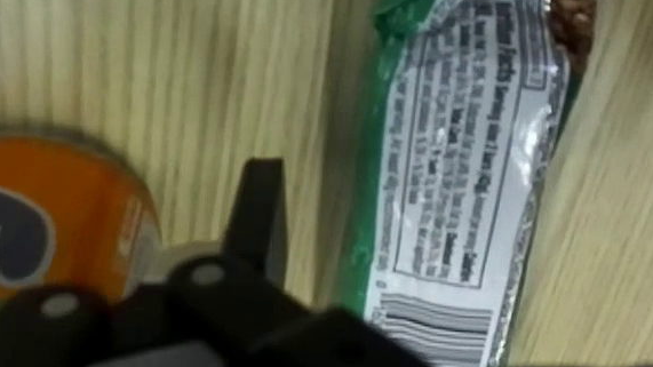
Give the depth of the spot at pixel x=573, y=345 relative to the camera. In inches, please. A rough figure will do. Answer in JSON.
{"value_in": 9}
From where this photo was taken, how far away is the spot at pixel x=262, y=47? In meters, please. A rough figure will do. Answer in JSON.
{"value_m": 0.17}
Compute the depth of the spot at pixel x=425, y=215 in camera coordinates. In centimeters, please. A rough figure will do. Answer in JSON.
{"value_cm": 16}
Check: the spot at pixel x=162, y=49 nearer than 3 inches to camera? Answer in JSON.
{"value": false}
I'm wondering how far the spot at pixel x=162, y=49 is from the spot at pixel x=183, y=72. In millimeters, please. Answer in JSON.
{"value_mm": 7}
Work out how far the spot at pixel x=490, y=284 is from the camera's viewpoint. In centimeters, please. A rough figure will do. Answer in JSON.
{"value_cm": 17}
